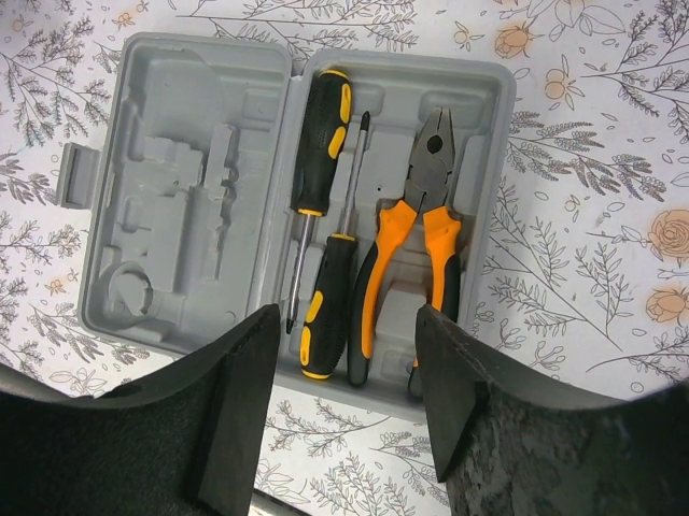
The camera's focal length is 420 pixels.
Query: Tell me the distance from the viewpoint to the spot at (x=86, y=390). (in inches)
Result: It's roughly 12.0 inches from the lens.
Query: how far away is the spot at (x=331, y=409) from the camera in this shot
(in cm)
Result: I'd estimate 26.6 centimetres.
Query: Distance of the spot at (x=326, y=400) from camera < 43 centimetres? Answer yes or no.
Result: Yes.
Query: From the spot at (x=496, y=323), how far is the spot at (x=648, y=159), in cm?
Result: Straight line: 12.2 centimetres.
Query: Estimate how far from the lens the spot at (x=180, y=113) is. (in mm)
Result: About 288 millimetres.
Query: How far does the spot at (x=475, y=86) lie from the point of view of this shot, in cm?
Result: Estimated at 24.0 centimetres.
